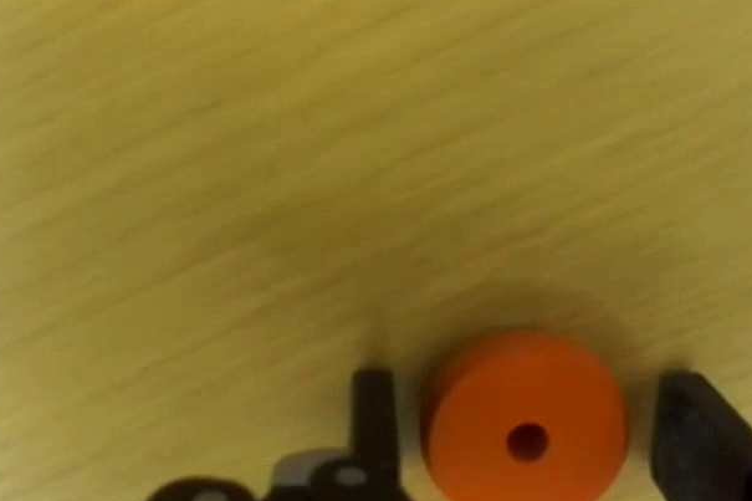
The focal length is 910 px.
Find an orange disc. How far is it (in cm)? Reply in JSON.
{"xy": [523, 400], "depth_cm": 15.7}
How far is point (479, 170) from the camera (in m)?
0.154
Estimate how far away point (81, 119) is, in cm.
15.1
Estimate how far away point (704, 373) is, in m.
0.166
